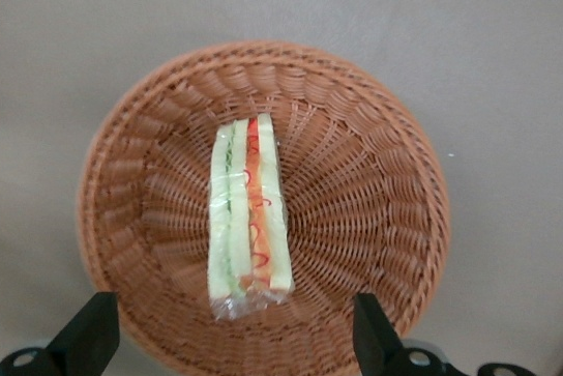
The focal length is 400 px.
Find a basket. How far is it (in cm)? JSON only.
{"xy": [363, 185], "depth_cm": 34.1}
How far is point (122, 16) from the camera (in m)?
0.34
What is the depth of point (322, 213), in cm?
34.8
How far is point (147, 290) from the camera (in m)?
0.36
